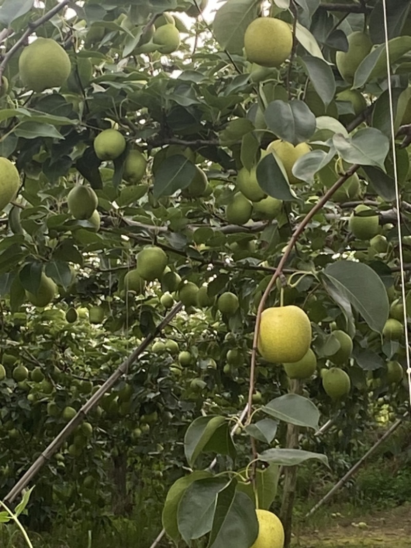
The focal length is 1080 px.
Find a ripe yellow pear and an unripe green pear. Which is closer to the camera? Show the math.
Ripe yellow pear: at (284, 334), depth ≈ 143.6 cm
Unripe green pear: at (43, 65), depth ≈ 164.0 cm
Compare the depths: 143.6 < 164.0
Answer: ripe yellow pear
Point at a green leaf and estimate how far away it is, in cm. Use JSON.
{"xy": [360, 290], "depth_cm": 145.5}
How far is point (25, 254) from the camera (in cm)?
216.2
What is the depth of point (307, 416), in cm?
134.1
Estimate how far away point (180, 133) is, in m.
1.897
